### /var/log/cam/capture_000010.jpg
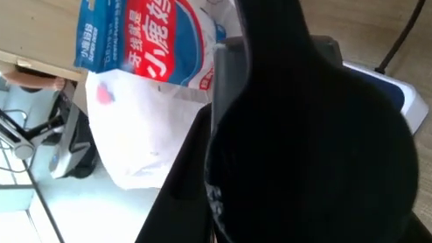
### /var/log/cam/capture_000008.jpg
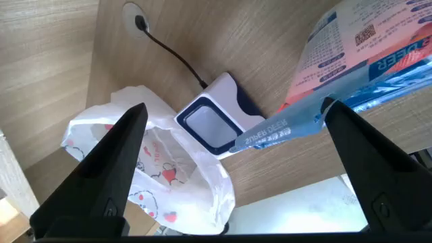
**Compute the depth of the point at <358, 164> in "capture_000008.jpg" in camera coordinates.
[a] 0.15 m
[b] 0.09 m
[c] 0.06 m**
b

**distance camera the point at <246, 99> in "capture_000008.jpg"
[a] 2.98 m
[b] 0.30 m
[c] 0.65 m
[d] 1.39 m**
b

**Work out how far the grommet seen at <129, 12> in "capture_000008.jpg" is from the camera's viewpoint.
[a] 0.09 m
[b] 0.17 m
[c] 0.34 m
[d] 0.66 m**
c

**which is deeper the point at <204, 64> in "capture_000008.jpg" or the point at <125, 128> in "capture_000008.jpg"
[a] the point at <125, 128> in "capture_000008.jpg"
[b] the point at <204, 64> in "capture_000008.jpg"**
b

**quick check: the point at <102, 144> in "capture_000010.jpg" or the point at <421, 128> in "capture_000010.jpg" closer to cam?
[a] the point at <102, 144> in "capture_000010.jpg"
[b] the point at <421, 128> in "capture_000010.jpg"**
b

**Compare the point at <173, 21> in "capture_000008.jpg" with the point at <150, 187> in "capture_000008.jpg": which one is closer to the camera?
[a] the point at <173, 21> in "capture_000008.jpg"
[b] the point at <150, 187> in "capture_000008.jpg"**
a

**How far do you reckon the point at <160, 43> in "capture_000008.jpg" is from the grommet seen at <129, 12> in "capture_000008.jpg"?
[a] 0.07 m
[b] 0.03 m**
a

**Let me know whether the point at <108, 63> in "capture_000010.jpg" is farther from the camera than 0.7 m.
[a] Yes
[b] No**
b

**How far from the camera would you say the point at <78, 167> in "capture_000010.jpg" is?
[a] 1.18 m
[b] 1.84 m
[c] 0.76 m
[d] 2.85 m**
b

